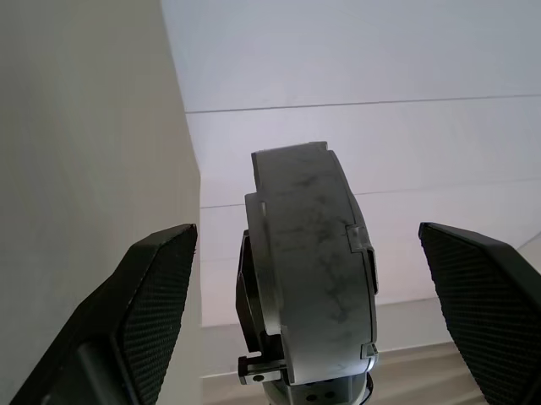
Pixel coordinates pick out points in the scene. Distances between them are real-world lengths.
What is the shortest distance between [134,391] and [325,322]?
5.5cm

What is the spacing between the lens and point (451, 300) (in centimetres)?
8.8

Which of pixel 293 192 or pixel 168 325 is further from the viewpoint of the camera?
pixel 293 192

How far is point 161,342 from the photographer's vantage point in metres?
0.074

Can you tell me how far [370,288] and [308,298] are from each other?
0.061 feet

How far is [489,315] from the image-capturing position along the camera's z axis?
2.79 inches

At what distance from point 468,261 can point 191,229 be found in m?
0.072

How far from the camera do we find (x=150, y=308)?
0.226 ft

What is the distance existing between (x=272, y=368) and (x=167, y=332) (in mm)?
88

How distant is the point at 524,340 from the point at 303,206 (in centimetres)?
6.3

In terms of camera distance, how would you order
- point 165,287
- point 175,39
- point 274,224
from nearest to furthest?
1. point 165,287
2. point 274,224
3. point 175,39

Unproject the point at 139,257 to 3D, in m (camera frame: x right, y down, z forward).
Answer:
(-0.029, 0.011, 0.072)

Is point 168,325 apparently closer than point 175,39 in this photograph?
Yes

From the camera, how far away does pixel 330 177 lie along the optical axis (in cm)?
11.2

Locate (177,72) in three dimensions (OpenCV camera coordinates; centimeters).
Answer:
(-18.3, -25.8, 62.9)

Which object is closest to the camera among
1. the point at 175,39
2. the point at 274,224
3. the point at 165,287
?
the point at 165,287

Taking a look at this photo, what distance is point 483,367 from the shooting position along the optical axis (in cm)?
7.5

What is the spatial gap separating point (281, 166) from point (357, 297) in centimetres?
5.2

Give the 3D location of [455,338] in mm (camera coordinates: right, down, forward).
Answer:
(49, 36, 89)

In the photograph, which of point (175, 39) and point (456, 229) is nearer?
point (456, 229)

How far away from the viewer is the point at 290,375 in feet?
0.352

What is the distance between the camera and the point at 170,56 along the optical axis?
0.598 meters

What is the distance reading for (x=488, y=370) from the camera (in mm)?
74
